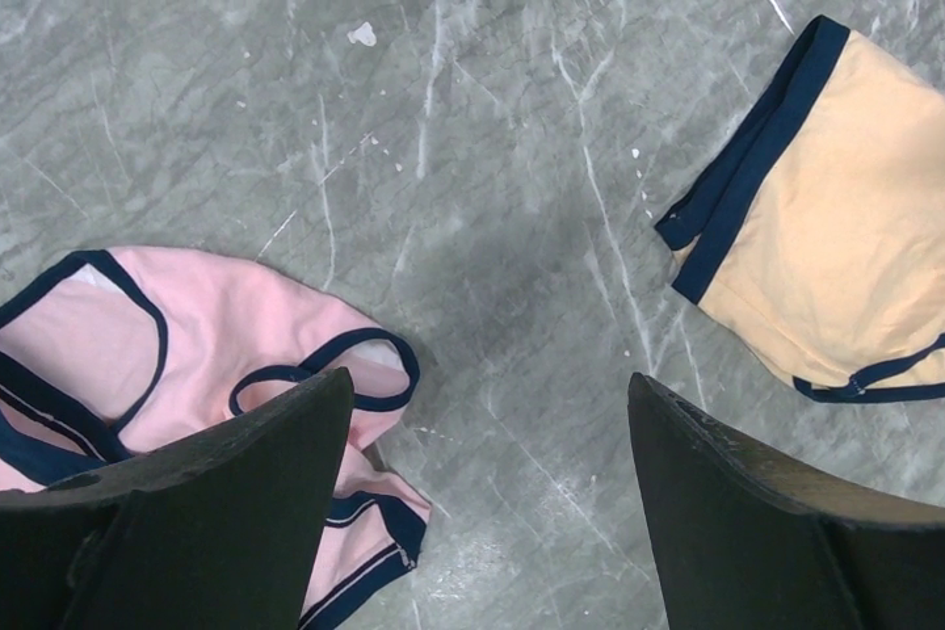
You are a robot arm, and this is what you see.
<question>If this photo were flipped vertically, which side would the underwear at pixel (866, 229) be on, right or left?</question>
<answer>right</answer>
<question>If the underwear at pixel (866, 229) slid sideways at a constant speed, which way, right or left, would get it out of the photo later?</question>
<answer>left</answer>
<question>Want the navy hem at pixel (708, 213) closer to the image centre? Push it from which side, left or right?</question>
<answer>right</answer>
